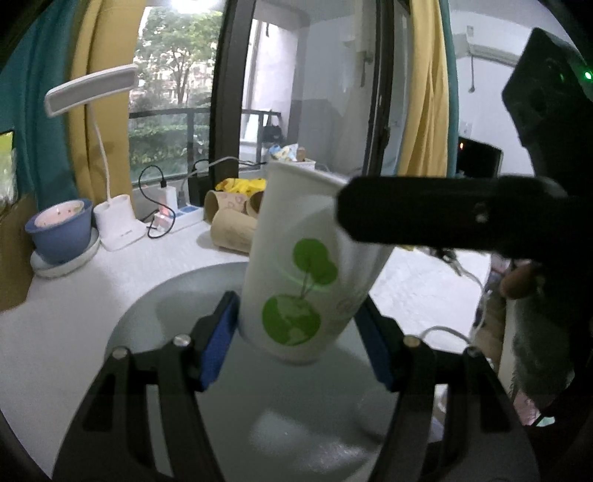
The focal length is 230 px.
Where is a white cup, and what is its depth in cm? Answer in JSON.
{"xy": [310, 277], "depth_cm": 8.0}
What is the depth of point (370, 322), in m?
0.091
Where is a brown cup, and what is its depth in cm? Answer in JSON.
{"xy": [217, 201], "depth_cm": 46.0}
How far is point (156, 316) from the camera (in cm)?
22.2
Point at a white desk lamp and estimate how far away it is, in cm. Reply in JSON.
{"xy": [118, 225], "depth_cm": 35.8}
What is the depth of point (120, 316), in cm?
20.9
